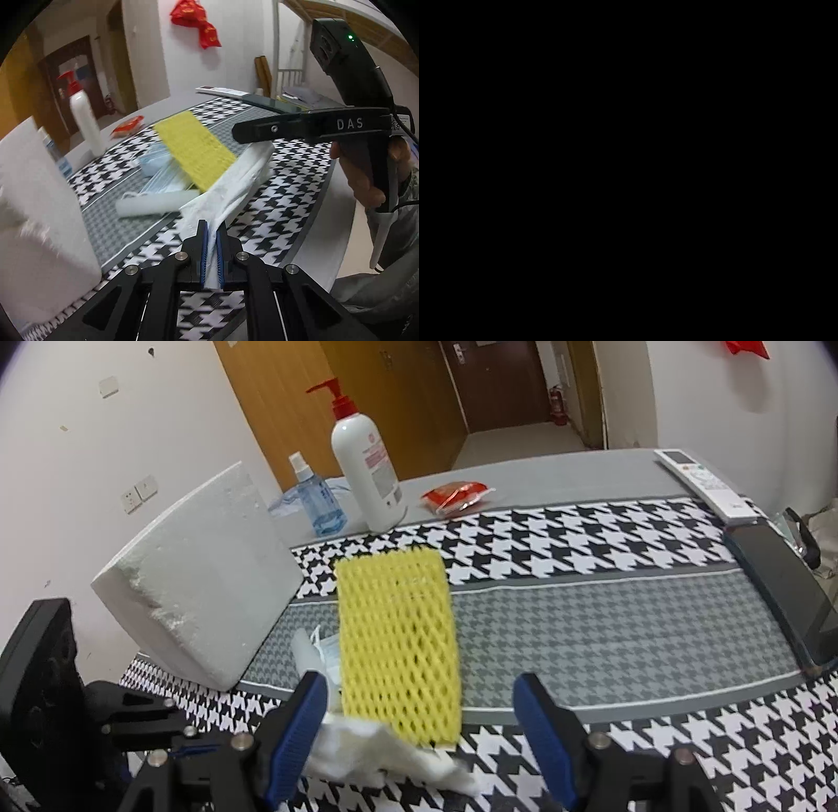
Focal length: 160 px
Going straight from the surface at (302, 92) to the white pump bottle near (87, 123) covers 1.703 metres.
The camera sees the houndstooth tablecloth near (283, 199) at a depth of 0.180 metres.
From where the picture was taken, the pale foam roll near (155, 204) is about 0.170 metres away.
The distance between the camera and the white pump bottle near (87, 123) comes out to 0.233 metres.
The surface at (244, 103) lies at roughly 0.424 metres from the camera.
Of the surface at (217, 168) and the surface at (102, 127), the one sitting further away is the surface at (102, 127).
